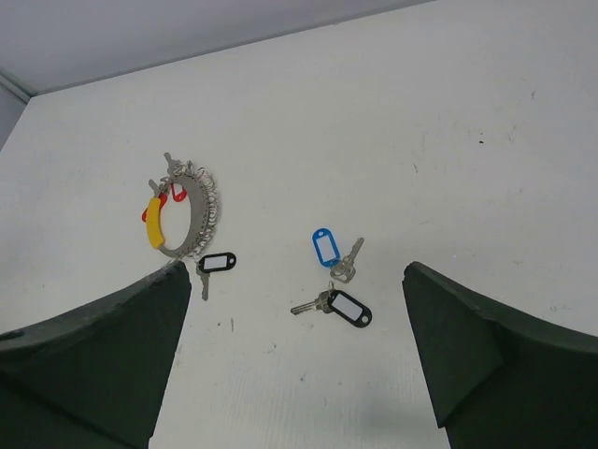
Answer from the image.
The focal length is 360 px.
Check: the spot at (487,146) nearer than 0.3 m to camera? No
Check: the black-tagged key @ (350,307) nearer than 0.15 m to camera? No
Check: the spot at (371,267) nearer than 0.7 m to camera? Yes
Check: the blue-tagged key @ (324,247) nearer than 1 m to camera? Yes
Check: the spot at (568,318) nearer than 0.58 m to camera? Yes
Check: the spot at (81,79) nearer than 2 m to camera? Yes
